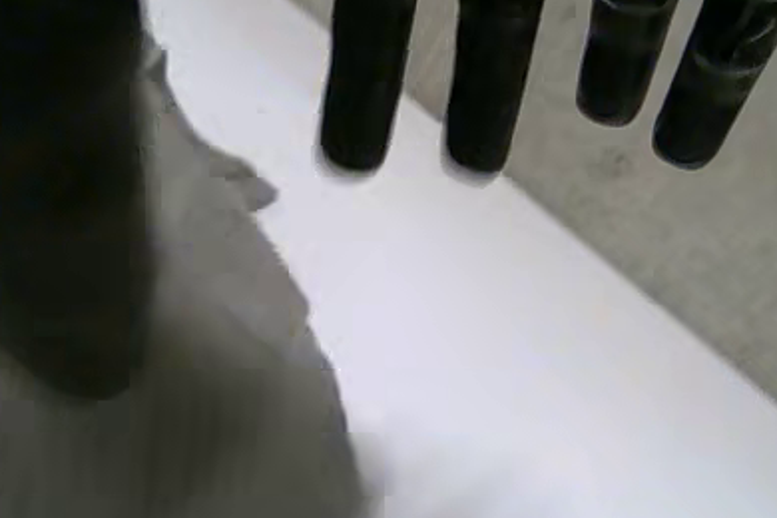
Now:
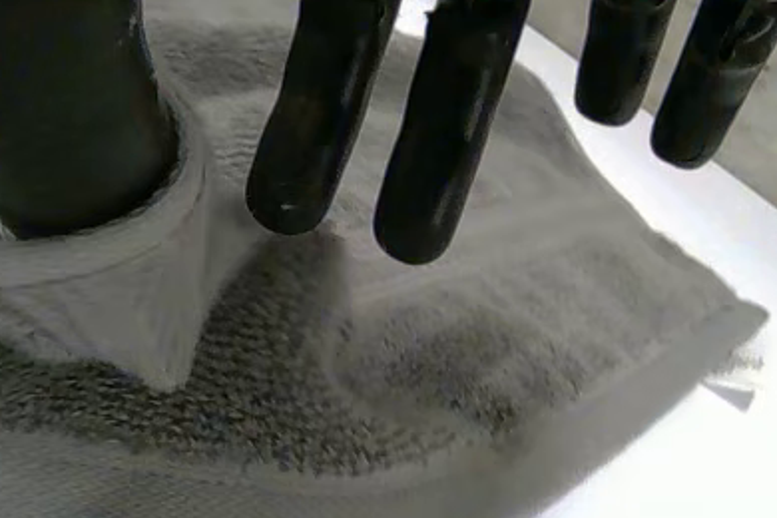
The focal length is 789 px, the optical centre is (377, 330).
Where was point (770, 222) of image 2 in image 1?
[617, 294]
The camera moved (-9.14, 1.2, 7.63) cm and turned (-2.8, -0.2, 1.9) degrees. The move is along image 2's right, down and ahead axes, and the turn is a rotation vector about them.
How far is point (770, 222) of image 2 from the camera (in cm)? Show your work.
Same point in image 1: (617, 294)
Lens distortion: small
Without the rotation = (617, 294) rotated by (2.8, 0.2, -1.9) degrees = (619, 247)
Shift in x = 619 - 770 = -151 px
Pixels from centre = 619 - 377 = 242 px
Depth = (focal length × move right - pixels from centre × move ahead) / shift = (789 × (-9.14) - 242 × 7.63) / (-151) = (-7211.46 - 1846.46) / (-151) = -9057.92 / (-151) = 60.0 cm
